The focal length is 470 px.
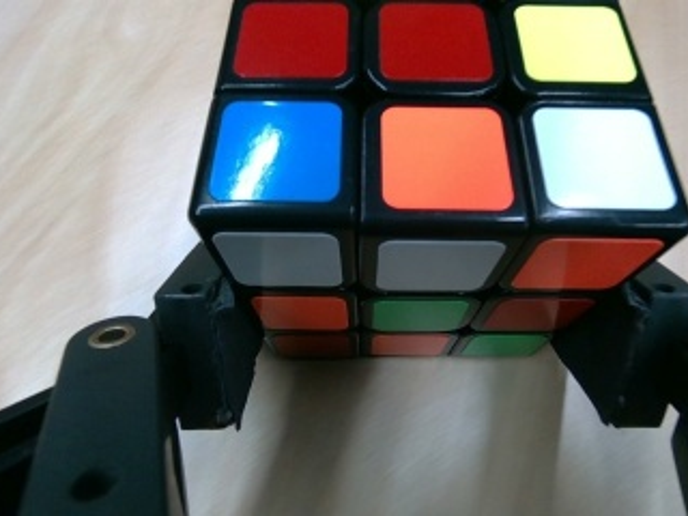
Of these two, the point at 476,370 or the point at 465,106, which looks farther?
the point at 476,370

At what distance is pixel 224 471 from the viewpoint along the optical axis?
0.302 ft

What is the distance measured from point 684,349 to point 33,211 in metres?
0.141

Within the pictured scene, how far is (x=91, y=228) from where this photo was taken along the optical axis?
118 mm

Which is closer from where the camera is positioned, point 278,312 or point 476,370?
point 278,312

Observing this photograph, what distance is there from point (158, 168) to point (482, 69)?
0.093 metres

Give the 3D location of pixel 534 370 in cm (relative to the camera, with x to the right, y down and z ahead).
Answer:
(4.1, 2.4, 9.7)

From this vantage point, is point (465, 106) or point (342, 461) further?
point (342, 461)

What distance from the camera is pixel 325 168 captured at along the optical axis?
0.183ft

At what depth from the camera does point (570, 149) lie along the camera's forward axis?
0.183 ft

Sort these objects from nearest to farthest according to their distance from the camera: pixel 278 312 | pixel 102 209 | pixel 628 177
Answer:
pixel 628 177, pixel 278 312, pixel 102 209

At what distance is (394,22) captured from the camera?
65mm

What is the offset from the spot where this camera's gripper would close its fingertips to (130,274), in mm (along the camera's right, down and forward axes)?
(-67, 2, 2)

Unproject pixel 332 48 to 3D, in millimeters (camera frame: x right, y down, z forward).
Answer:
(-2, -28, 63)

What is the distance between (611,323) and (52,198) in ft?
0.425

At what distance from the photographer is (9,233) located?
4.68 inches

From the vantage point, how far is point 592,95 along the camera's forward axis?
5.9 cm

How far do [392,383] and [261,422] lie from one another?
2.8 cm

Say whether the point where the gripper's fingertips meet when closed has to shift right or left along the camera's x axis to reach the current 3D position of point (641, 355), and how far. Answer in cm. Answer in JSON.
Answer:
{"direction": "right", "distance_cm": 2.6}

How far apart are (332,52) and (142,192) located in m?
0.078

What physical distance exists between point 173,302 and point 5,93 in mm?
118

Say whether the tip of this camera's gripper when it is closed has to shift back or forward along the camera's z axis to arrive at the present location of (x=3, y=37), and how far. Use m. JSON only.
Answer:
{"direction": "forward", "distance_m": 0.040}

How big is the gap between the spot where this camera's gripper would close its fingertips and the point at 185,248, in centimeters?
5.5

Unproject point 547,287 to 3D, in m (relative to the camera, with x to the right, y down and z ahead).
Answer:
(0.029, 0.004, 0.065)

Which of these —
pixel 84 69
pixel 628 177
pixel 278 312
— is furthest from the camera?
pixel 84 69

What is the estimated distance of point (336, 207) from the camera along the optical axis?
5.4 cm

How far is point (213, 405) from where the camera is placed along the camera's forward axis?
72 mm
